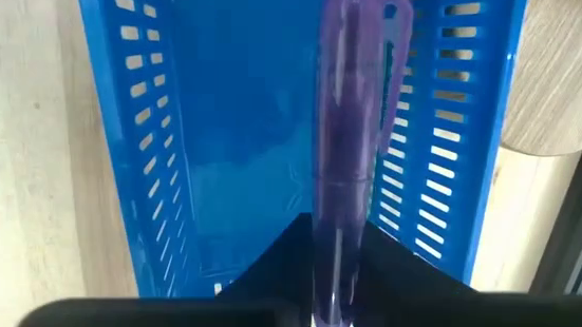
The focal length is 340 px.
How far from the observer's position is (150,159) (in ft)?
0.317

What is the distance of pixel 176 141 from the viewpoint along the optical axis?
0.416 ft

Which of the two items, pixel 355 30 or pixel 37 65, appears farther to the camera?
pixel 37 65

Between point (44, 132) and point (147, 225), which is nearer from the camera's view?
point (147, 225)

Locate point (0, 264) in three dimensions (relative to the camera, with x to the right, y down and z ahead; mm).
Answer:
(-114, 40, 134)

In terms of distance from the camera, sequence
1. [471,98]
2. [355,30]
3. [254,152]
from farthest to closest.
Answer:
[254,152]
[471,98]
[355,30]

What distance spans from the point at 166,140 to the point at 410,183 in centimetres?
10.1

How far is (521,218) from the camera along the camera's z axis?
212 millimetres

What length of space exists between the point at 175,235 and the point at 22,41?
0.268 feet

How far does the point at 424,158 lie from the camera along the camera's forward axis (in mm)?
139

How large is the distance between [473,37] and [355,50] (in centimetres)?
7.2

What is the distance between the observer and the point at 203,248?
15.3cm

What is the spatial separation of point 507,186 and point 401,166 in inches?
3.67

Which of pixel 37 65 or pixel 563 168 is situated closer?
pixel 37 65

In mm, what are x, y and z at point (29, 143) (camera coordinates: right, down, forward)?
(-94, -7, 123)

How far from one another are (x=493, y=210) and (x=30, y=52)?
0.236m

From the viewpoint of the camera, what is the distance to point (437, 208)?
136 millimetres

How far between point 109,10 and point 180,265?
3.33 inches

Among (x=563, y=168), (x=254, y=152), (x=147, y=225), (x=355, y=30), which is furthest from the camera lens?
(x=563, y=168)

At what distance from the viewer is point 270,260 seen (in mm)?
71

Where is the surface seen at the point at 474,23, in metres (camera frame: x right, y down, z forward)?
(0.059, -0.045, 0.109)

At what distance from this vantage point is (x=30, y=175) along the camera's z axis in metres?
0.127

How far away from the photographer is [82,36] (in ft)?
0.387
